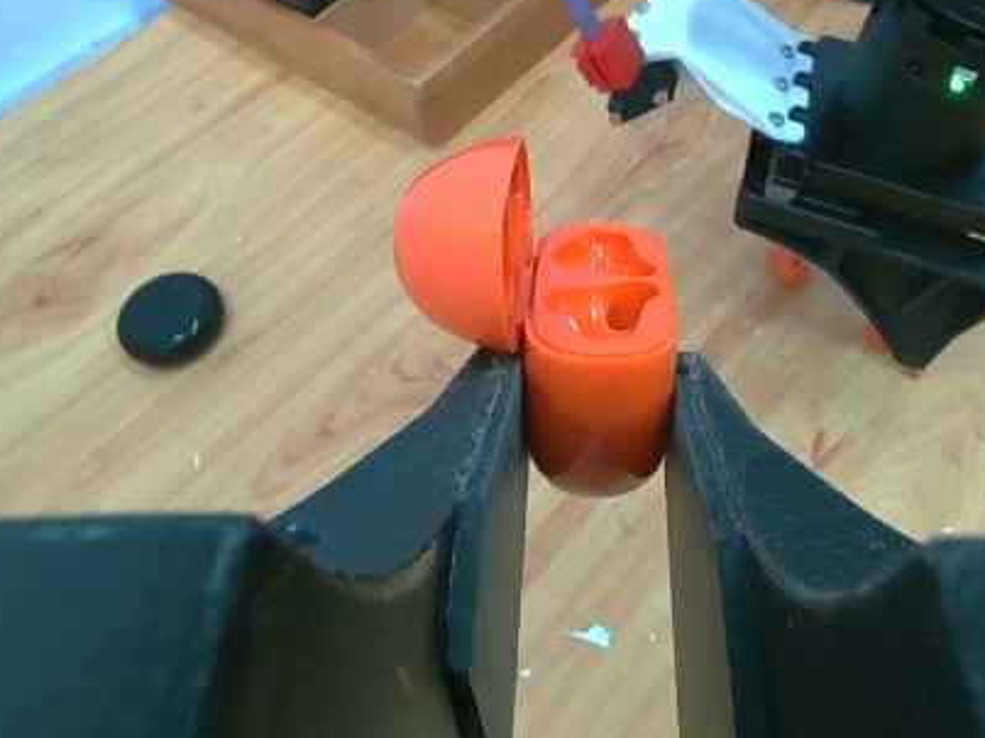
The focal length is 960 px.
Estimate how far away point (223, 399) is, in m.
0.432
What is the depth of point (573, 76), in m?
0.547
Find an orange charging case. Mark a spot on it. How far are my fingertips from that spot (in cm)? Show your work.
Where the fingertips would meet: pixel (599, 364), depth ≈ 14.9 cm
Orange charging case: pixel (585, 304), depth ≈ 12.5 cm
Ahead = object depth − fingertip depth = 12.5 − 14.9 = -2.4 cm
Right of the fingertips ≈ -0.2 cm
Down from the fingertips ≈ -1.1 cm
Total distance = √(ahead² + right² + down²) = √((-2.4)² + (-0.2)² + (-1.1)²) = 2.6 cm
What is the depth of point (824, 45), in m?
0.340
